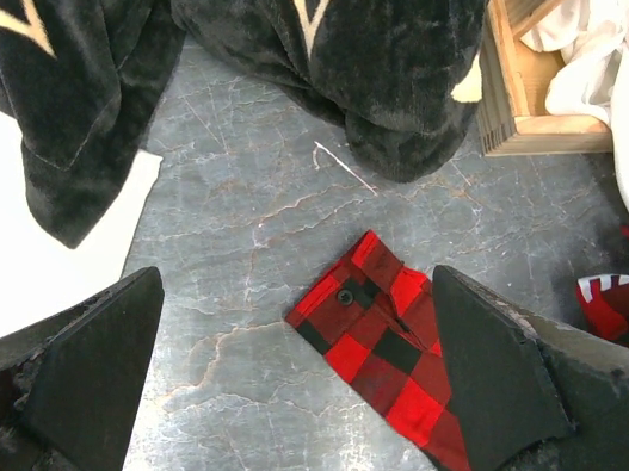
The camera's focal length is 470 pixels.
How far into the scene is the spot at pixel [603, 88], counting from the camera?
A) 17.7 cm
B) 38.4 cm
B)
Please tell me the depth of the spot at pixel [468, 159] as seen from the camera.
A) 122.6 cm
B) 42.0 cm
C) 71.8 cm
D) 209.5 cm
B)
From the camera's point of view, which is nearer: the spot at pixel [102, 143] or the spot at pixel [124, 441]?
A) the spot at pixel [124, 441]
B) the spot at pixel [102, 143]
A)
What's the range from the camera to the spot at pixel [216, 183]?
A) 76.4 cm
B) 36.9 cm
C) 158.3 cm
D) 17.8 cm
B)
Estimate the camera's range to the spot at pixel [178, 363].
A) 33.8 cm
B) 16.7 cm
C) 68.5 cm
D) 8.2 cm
A)
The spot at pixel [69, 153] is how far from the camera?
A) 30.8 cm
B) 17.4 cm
A)
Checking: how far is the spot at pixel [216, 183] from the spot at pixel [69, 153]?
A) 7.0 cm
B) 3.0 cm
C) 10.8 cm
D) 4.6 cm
C)
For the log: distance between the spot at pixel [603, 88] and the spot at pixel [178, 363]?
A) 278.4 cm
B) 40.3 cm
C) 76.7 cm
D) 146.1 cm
B)
